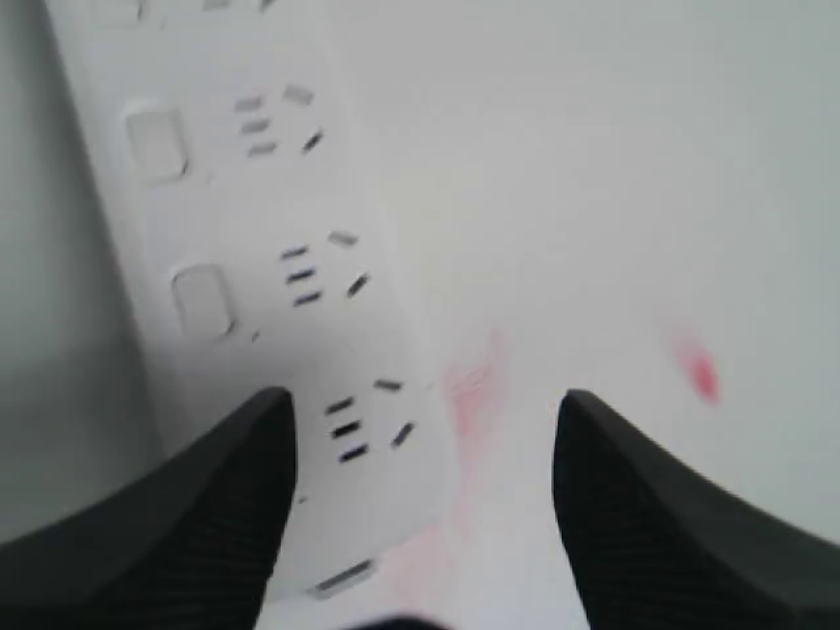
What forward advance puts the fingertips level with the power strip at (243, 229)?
Close to 6.5 cm.
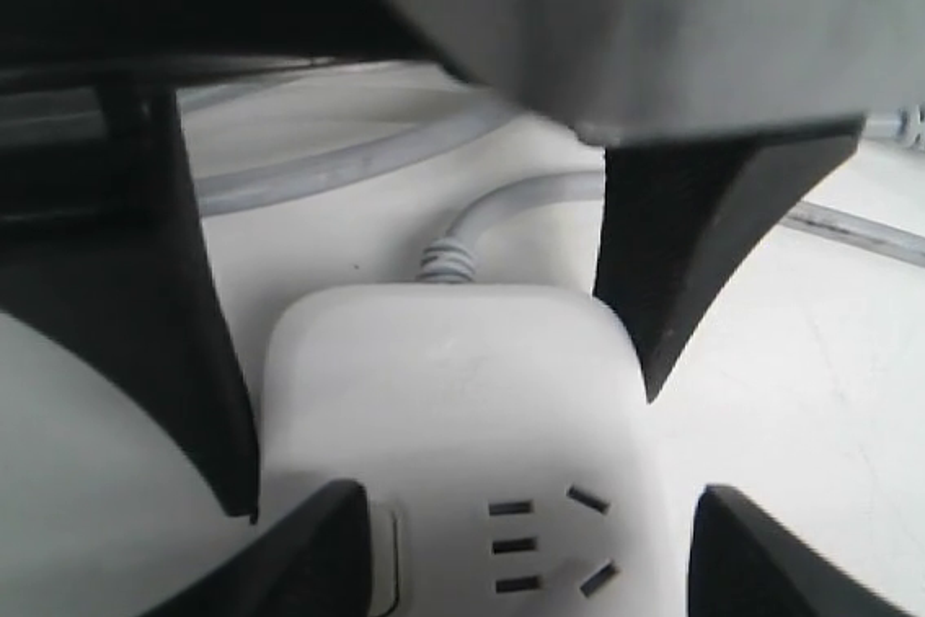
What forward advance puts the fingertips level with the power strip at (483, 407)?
Close to 2.6 cm.
